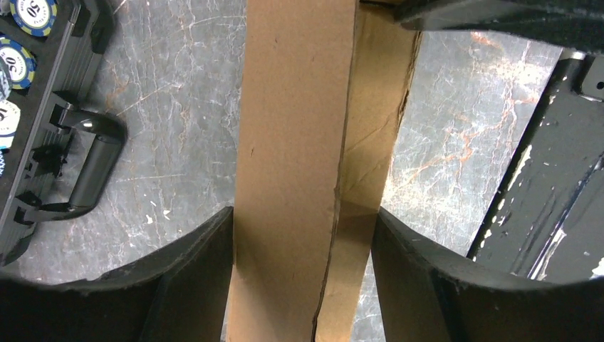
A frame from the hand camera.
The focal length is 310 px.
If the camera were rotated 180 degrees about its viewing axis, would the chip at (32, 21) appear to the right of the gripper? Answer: Yes.
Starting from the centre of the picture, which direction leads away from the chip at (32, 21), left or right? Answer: Right.
